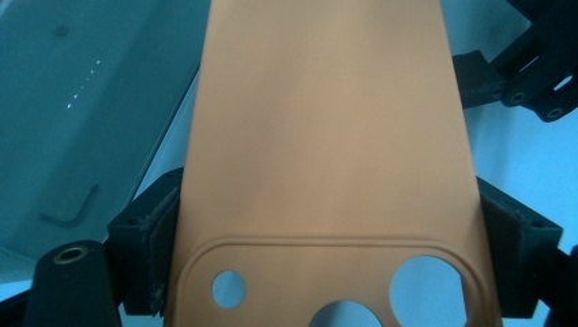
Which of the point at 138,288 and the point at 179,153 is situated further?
the point at 179,153

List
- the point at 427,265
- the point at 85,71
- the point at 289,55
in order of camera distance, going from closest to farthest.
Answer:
the point at 289,55 → the point at 427,265 → the point at 85,71

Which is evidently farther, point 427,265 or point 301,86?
point 427,265

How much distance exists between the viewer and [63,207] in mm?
139

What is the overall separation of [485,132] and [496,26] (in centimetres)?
7.2

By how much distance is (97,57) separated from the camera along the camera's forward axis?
163 millimetres

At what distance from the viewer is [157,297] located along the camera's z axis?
68mm

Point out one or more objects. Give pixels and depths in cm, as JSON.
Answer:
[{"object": "orange phone case", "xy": [327, 136], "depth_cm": 8.0}]

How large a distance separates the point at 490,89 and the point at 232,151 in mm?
106

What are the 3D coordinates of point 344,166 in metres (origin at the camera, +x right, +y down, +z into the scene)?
(0.014, 0.001, 0.077)

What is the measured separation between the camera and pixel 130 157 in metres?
0.147

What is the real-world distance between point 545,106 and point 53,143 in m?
0.230

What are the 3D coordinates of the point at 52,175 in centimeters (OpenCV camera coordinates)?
(-11.6, 0.6, 14.4)

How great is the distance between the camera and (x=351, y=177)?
0.251 ft

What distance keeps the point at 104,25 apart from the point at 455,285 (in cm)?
23.2

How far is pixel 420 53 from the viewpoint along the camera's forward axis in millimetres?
87

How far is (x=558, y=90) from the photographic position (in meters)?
0.120

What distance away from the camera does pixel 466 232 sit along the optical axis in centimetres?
7.1
